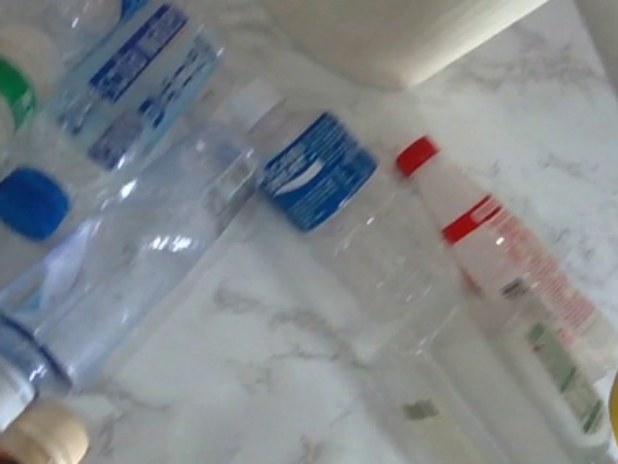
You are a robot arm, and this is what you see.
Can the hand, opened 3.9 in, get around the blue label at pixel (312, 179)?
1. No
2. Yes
2
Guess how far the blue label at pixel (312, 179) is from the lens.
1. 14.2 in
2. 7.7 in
1
